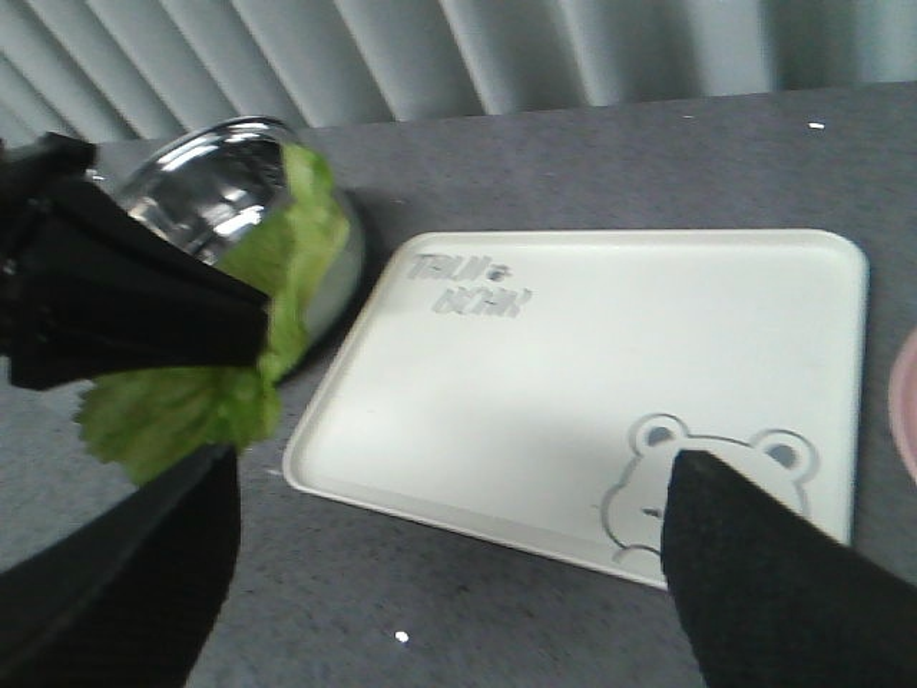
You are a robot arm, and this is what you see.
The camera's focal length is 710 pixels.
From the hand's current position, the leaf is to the left.
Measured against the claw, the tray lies right.
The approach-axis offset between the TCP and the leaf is 12.4 centimetres.
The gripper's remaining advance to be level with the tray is 36.0 centimetres.
